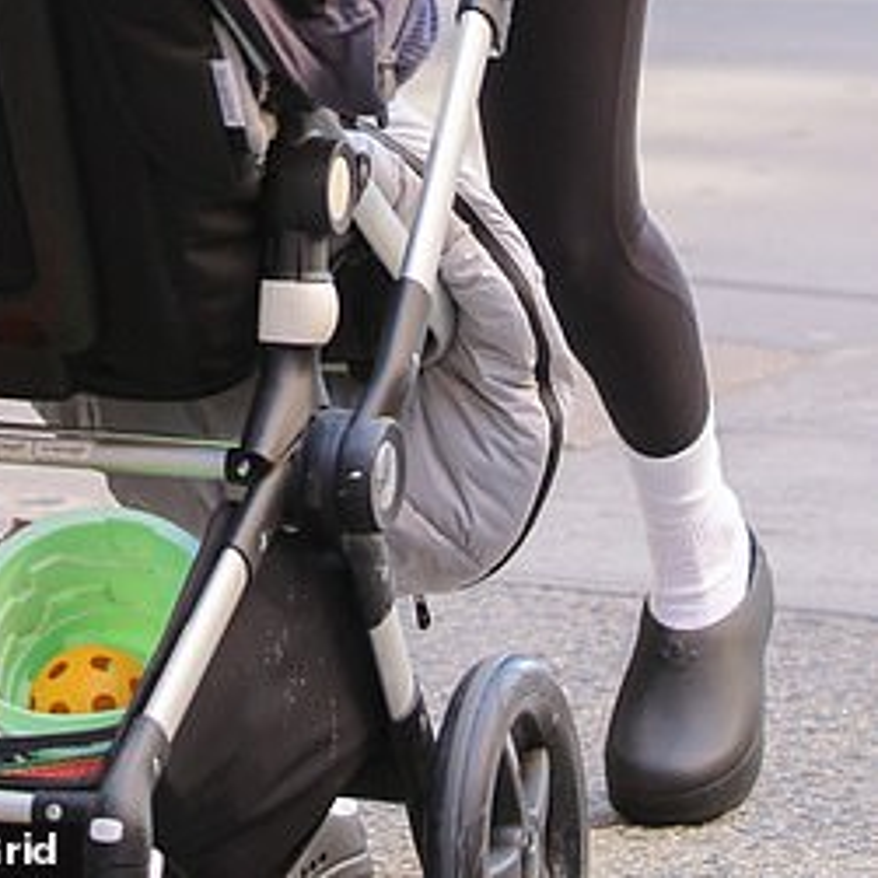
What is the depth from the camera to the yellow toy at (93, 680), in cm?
813.3
